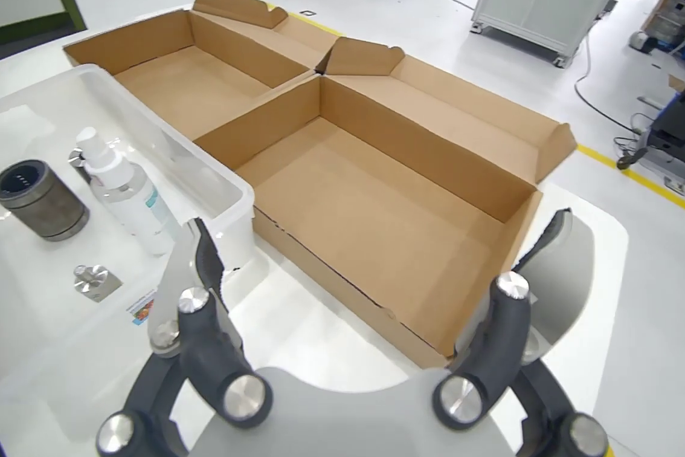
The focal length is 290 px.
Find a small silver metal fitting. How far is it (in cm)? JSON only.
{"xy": [97, 281], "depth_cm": 22.7}
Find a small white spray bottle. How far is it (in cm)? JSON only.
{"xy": [125, 188], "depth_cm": 22.2}
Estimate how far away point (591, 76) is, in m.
2.248
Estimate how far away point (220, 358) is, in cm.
6.8
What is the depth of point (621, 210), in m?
1.296
